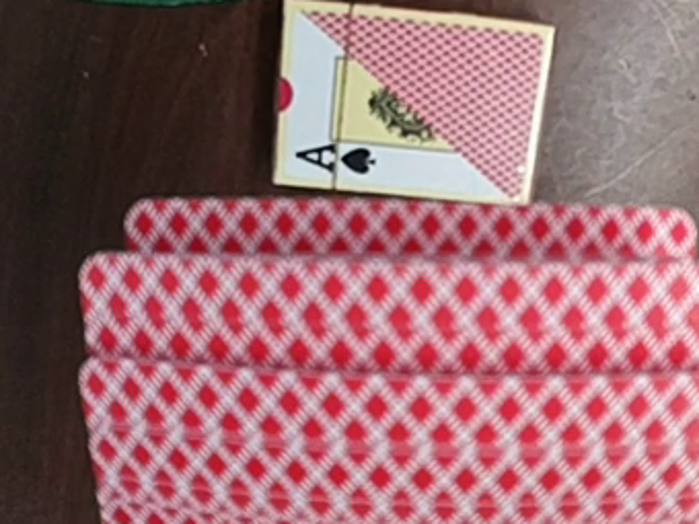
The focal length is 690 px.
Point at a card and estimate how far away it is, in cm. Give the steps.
Pixel: (379, 313)
Edge pixels: (408, 370), (410, 257)
Size in pixels = √((410 − 408)² + (370 − 257)²) = 113 px
Actual size ≈ 1.0 cm
Distance from the camera = focal length × actual size ÷ size in pixels = 690 × 1.0 ÷ 113 = 6.1 cm
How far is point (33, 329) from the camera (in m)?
0.29
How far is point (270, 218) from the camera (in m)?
0.07
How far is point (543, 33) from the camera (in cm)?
22.3
